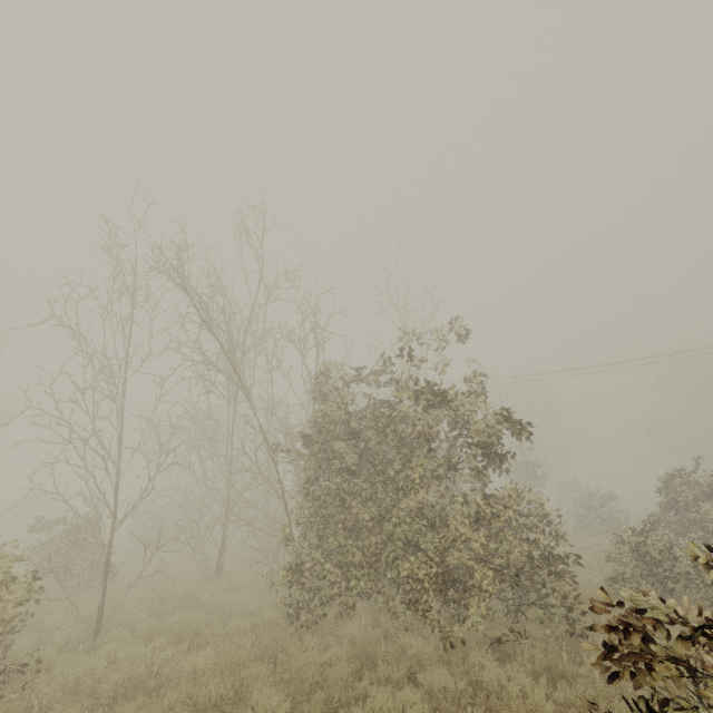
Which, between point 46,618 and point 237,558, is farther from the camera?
point 237,558

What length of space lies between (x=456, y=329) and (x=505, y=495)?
403 centimetres

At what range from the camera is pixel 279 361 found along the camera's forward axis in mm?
9883

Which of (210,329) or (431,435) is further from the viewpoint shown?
(210,329)

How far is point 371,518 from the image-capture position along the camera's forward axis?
7820mm

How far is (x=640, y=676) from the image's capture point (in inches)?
96.0

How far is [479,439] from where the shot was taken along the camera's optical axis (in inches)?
280

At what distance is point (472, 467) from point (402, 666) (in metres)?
3.72

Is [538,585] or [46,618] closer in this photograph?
[538,585]

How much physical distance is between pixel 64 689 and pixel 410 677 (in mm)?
5955

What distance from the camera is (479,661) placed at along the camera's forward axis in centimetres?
616

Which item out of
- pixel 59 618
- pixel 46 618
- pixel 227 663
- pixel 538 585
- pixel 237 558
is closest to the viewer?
pixel 227 663

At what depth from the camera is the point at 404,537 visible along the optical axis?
22.8 ft

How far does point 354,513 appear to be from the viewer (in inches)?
314

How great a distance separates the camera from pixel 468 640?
659 cm

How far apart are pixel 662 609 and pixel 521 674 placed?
4.59 m

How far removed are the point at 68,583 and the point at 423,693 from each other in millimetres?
12355

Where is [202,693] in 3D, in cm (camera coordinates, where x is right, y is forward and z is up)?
(-231, 533, -504)

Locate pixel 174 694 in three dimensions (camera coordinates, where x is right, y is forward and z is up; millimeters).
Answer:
(-2824, 5527, -5242)

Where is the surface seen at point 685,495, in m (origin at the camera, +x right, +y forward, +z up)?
(10.61, 11.49, -4.47)

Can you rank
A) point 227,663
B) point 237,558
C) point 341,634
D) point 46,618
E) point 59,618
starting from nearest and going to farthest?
point 227,663 < point 341,634 < point 59,618 < point 46,618 < point 237,558
